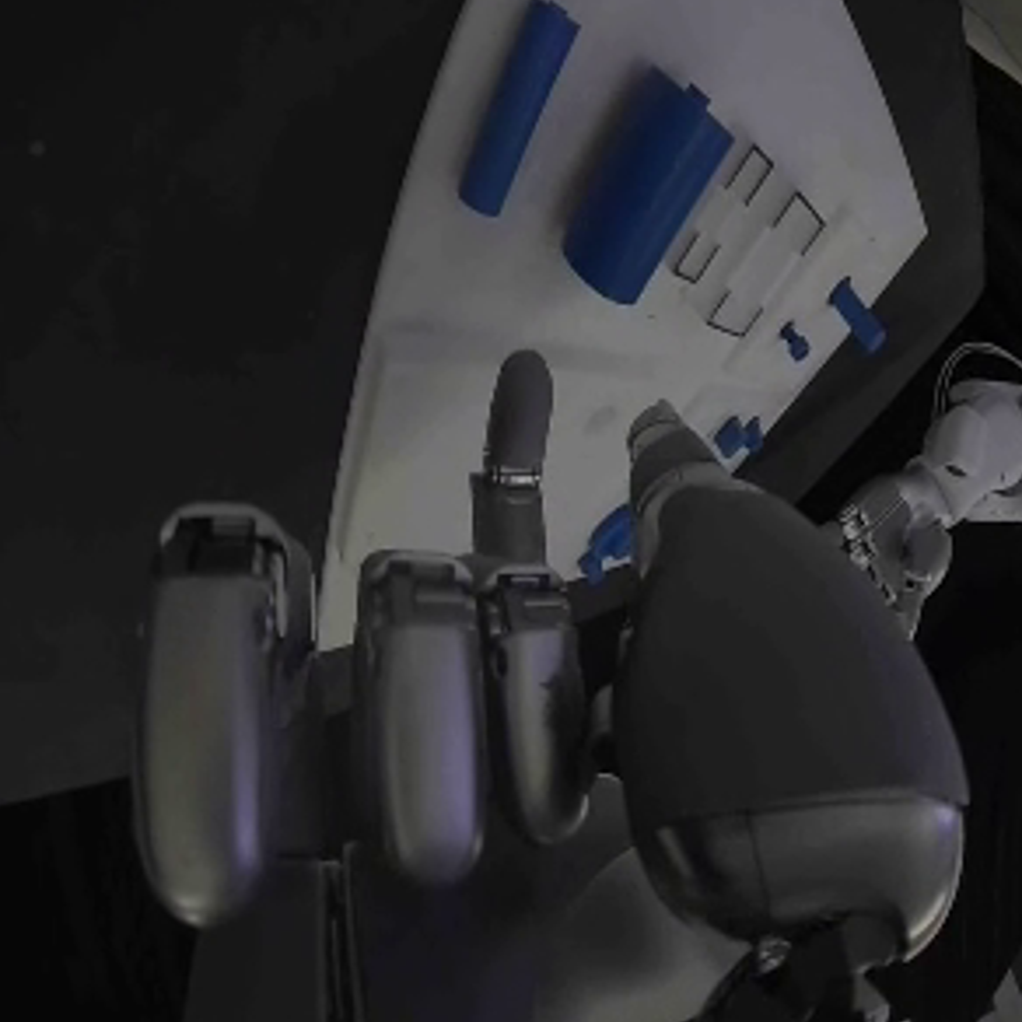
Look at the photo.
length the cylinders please 6.1 cm
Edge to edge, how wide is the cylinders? 3.3 cm
